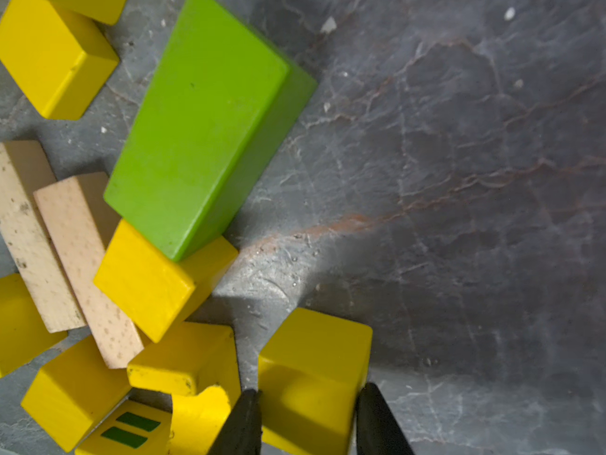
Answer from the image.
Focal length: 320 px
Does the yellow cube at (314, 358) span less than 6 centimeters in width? Yes.
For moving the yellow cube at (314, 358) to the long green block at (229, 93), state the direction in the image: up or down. Up.
